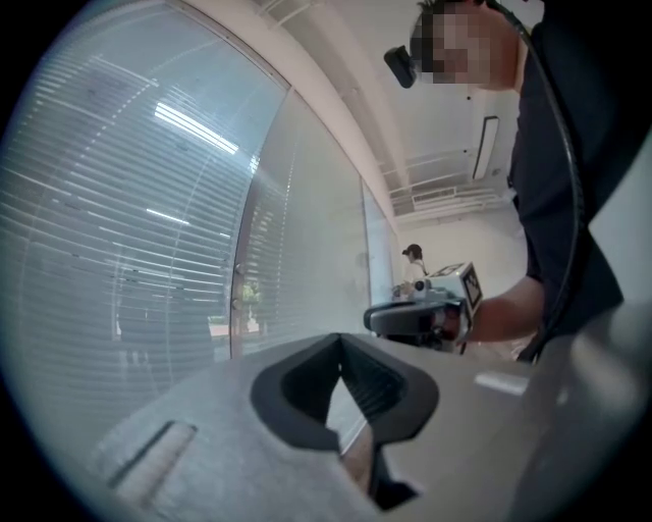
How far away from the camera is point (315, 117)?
0.88 metres

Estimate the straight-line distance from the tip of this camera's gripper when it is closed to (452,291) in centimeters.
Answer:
17.2

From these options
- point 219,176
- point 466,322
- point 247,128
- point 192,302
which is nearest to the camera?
point 466,322

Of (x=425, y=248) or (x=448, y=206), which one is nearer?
(x=448, y=206)

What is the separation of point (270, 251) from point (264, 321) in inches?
9.09

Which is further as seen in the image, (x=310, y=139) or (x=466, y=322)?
(x=310, y=139)

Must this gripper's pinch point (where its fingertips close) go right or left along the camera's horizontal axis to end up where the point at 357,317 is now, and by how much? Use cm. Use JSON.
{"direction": "right", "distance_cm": 17.3}

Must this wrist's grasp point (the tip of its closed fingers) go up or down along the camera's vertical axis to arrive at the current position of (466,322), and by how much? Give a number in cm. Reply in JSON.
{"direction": "down", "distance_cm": 3.2}

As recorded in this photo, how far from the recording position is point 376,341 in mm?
88

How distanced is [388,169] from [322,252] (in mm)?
2823

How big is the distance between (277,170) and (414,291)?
2.091 feet

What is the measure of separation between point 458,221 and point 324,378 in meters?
4.01

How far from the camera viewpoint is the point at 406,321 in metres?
0.15

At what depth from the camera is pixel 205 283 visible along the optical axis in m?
0.32

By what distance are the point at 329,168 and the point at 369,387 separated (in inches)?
43.84

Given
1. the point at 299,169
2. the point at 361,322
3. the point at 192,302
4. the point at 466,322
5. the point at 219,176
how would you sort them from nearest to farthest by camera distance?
the point at 466,322 → the point at 192,302 → the point at 219,176 → the point at 299,169 → the point at 361,322

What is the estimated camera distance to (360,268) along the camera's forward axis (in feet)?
3.77

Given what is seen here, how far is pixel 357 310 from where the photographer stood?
3.347 ft

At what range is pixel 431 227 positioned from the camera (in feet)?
10.10

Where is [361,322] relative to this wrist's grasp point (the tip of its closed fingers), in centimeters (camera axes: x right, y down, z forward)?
(21.3, 41.4, 94.4)

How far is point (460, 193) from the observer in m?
2.44

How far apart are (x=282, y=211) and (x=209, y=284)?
368 mm

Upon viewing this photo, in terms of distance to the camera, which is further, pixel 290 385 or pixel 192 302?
pixel 192 302

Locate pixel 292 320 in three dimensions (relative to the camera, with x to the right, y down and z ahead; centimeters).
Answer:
(-14.0, 23.3, 54.0)

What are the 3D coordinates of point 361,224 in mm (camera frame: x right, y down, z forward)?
(265, -289, 1302)

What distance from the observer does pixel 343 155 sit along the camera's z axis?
121.4cm

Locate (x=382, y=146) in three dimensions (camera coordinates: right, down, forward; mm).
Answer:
(884, -1907, 2213)
